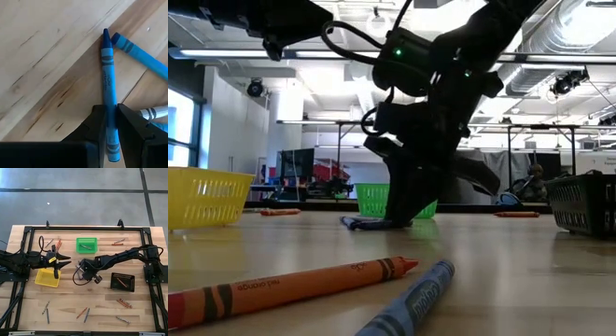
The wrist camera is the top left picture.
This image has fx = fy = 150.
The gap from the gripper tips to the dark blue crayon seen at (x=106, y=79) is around twenty-nine millimetres.
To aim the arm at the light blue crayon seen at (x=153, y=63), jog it twenty-four millimetres to the right and thirty-five millimetres up.
